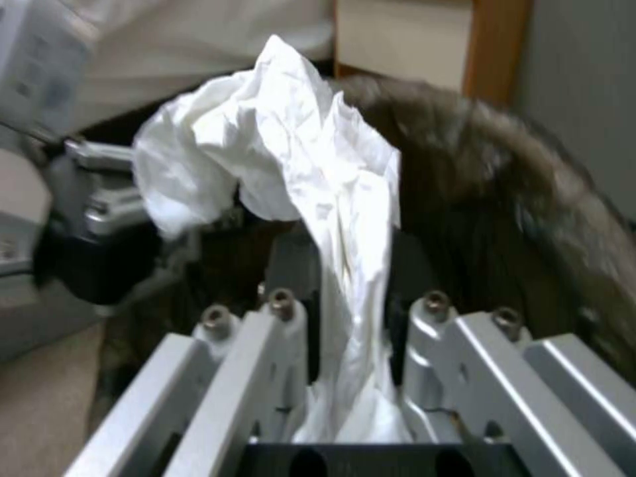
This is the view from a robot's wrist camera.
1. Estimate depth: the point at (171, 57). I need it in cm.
59.8 cm from the camera.
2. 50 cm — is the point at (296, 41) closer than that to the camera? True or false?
false
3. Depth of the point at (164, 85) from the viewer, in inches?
Depth: 23.9 in.
